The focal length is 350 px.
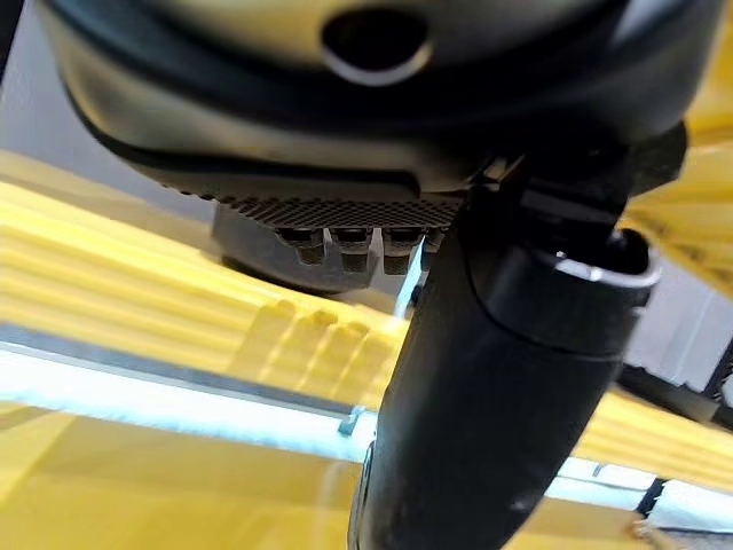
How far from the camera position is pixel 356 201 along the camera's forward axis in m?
0.072

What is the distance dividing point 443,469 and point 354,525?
0.155 feet

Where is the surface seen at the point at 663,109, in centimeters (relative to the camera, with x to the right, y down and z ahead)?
(4.1, -2.6, 5.0)

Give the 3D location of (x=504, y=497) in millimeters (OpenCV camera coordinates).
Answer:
(22, 38, 63)

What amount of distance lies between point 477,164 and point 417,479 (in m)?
0.059

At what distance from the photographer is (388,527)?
0.074 m

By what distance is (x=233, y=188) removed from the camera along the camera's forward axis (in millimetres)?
64

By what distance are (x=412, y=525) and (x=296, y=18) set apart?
3.38 inches

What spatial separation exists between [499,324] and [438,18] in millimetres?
42

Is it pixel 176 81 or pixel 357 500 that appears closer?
pixel 176 81

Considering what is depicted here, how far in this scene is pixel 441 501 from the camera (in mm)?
66

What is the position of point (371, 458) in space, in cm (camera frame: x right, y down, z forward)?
(-0.3, 4.2, 8.6)

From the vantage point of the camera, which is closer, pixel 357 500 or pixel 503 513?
pixel 503 513

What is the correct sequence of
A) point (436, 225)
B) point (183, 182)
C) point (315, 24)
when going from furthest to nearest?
point (436, 225)
point (183, 182)
point (315, 24)

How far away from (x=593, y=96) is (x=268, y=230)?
17.7cm

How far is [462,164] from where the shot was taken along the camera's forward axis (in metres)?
0.056

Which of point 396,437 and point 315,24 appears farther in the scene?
point 396,437

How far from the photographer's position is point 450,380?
61mm

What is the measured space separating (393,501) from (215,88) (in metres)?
0.079

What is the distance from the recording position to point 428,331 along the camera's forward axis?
0.065 metres

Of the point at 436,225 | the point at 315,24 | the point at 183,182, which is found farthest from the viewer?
the point at 436,225

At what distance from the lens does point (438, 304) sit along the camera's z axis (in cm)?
6.4

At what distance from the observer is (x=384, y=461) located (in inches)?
2.97
